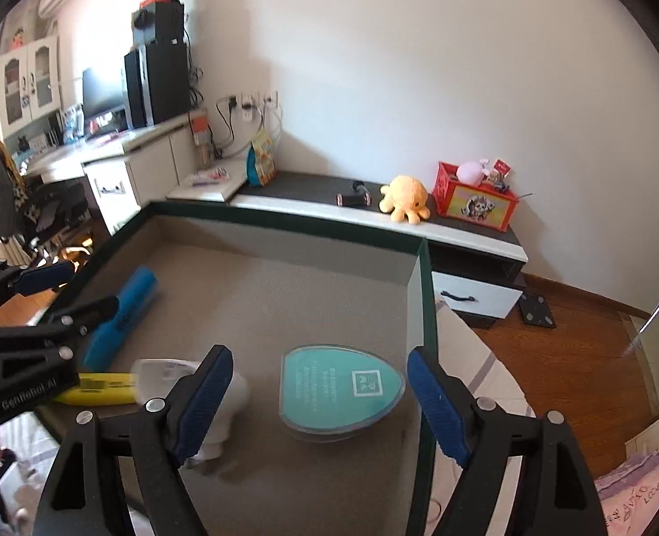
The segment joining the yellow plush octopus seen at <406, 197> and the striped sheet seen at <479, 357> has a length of 795 mm.
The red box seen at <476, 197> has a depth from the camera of 921 mm.
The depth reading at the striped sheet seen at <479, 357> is 192 mm.
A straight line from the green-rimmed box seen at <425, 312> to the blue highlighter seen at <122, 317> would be 231 mm long.
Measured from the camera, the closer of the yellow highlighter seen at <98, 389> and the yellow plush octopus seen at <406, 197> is the yellow highlighter.
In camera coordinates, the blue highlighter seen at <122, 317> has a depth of 174 mm.
